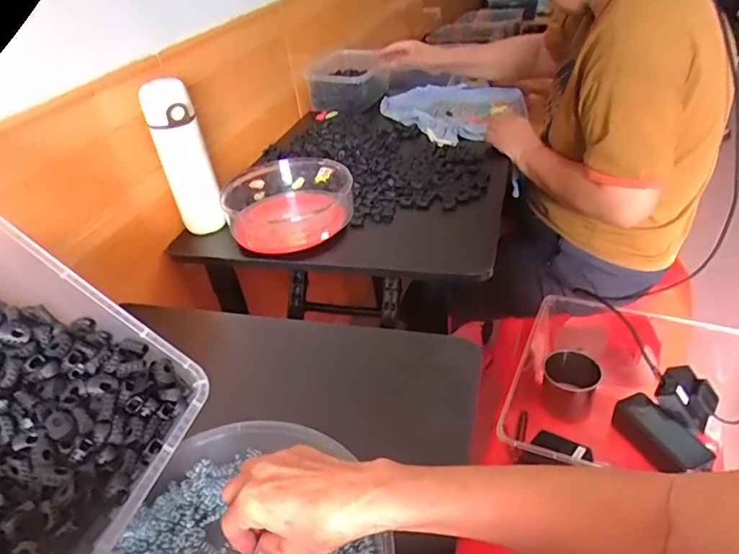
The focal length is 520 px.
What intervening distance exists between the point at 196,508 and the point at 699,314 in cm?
212.2

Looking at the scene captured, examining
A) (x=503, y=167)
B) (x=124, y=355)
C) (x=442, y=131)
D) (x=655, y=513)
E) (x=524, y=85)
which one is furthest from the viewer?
(x=524, y=85)

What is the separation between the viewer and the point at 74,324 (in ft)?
1.417

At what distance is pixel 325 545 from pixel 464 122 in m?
0.941

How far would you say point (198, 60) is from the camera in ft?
3.775

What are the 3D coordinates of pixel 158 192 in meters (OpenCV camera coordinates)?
(-0.334, -0.134, 0.821)

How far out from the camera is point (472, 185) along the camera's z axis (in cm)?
87.6

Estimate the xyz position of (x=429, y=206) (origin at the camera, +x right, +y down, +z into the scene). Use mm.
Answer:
(99, -116, 852)

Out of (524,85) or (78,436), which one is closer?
(78,436)

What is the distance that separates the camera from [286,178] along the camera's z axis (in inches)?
34.20

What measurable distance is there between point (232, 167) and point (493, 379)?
0.956 metres

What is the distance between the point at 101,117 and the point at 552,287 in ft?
2.615

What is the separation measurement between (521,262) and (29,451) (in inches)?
33.60

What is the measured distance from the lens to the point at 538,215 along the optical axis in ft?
3.373

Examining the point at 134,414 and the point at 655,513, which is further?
the point at 134,414

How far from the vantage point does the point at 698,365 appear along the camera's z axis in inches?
52.03

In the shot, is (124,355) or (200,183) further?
(200,183)

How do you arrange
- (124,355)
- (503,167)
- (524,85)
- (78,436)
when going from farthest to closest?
(524,85) → (503,167) → (124,355) → (78,436)

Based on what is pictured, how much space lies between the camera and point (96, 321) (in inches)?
17.04

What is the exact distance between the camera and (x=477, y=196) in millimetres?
859

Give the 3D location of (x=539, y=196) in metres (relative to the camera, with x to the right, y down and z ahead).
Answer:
(0.318, -0.151, 0.966)

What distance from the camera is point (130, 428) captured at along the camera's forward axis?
1.284 ft

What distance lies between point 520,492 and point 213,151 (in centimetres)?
120.6
